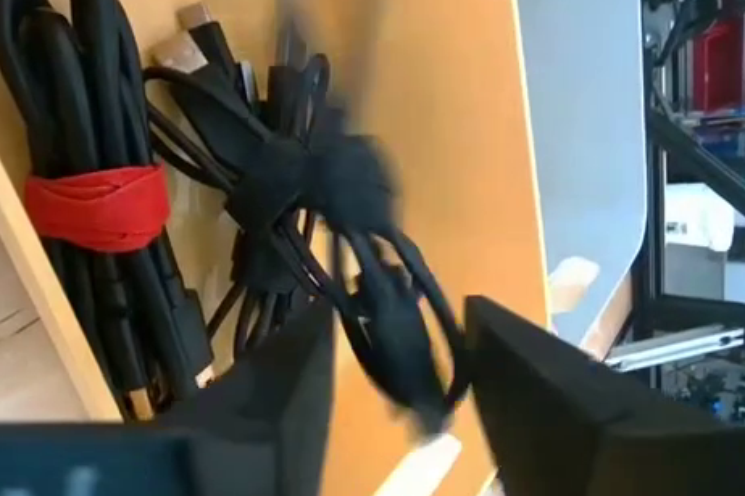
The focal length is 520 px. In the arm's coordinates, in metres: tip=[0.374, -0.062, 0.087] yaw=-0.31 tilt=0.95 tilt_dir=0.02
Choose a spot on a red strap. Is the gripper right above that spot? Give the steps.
Red strap: pixel (99, 210)
Where the gripper would land: (404, 322)
Gap right in the image ≈ -0.036 m
Gap up in the image ≈ 0.023 m
Image right, in the arm's axes = (cos(yaw), sin(yaw)) = (cos(-0.31), sin(-0.31)) = (0.952, -0.305)
Image up, in the arm's axes = (-sin(yaw), cos(yaw)) = (0.305, 0.952)
Move = gap right × image right + gap up × image up = -0.036 × (0.952, -0.305) + 0.023 × (0.305, 0.952) = (-0.027, 0.033) m
Goal = tip + move = (0.374, -0.062) + (-0.027, 0.033) = (0.347, -0.029) m
Distance to move = √((-0.027)² + 0.033²) = 0.043 m
Lined up (within 0.02 m)? 0.043 ≥ 0.02, so no
